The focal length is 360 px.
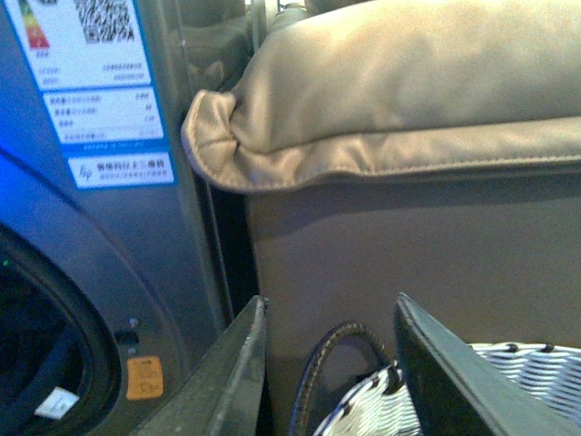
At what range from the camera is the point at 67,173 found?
8.93 inches

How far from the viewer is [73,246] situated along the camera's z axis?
0.856 ft

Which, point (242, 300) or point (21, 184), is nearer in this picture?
point (21, 184)

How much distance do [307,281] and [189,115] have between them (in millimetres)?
164

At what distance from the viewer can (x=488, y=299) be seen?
31.5 centimetres

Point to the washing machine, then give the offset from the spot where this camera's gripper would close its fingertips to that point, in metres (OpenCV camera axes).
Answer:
[110, 255], offset (-0.140, 0.002, 0.163)

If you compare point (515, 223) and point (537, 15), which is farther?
point (515, 223)

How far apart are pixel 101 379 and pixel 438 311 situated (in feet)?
1.067

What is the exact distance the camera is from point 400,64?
22.5 centimetres

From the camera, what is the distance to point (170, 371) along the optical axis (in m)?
0.333

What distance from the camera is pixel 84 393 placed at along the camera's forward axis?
1.186 feet

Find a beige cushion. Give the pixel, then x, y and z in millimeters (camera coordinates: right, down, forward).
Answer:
[408,101], at (74, -76, 226)

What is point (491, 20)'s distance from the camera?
0.740 ft

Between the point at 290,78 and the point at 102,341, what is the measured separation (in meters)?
0.275

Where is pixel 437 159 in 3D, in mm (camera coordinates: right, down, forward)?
(90, -39, 221)

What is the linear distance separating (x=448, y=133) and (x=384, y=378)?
0.210 m

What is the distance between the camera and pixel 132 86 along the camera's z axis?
0.200 m

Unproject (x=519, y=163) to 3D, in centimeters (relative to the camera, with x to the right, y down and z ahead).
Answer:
(13.9, -3.5, 21.8)
